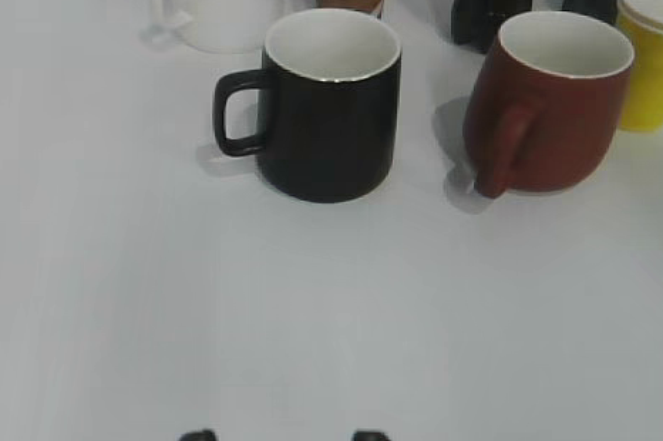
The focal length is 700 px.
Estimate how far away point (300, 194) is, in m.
0.435
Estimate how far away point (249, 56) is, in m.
0.558
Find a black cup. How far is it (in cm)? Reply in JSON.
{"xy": [326, 104], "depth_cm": 38.6}
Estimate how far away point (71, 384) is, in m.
0.344
